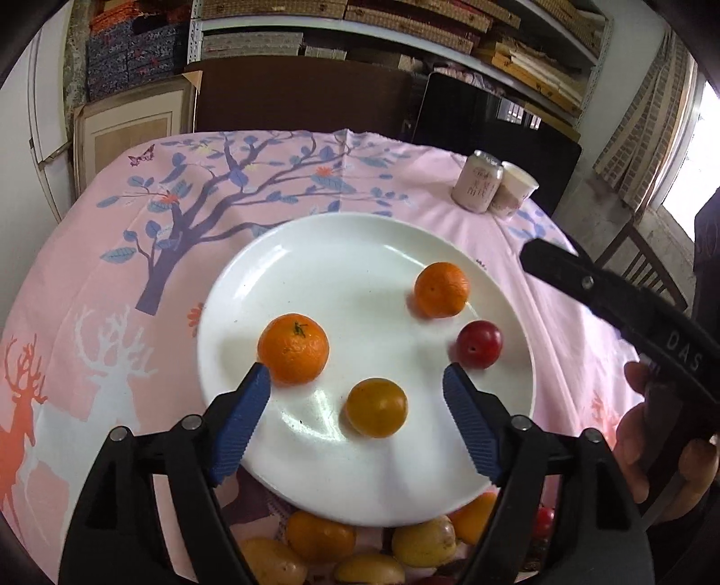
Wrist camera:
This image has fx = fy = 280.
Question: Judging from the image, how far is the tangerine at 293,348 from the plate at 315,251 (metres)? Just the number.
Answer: 0.113

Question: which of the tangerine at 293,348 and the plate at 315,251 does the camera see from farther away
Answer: plate

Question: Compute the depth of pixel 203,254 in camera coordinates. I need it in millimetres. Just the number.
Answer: 239

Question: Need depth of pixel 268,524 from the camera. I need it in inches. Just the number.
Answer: 4.7

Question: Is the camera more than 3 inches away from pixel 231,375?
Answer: Yes.

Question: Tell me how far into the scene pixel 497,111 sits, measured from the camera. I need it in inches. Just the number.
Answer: 33.9

